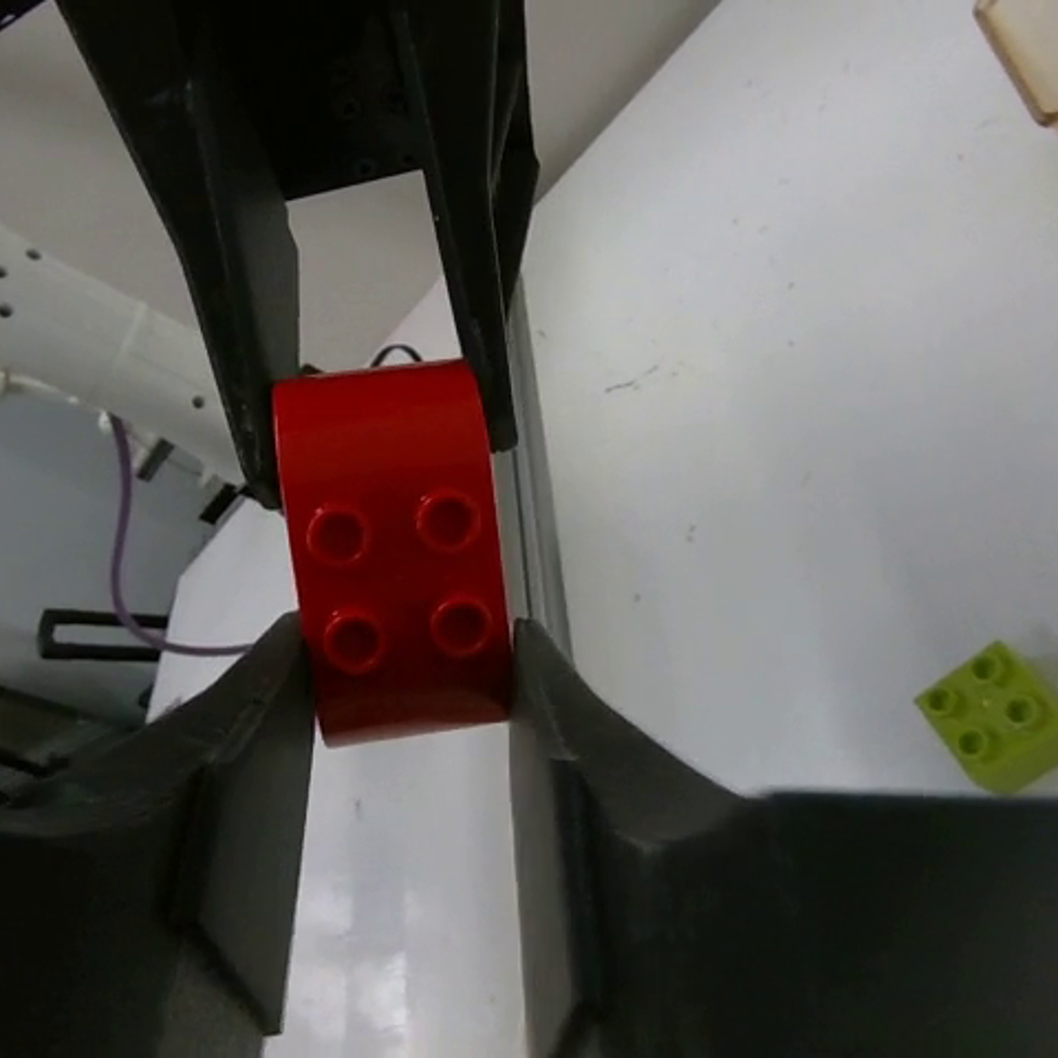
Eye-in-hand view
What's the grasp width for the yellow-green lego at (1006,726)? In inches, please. I'd put it at 1.2 inches.
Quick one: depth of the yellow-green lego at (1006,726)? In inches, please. 9.7 inches or so.
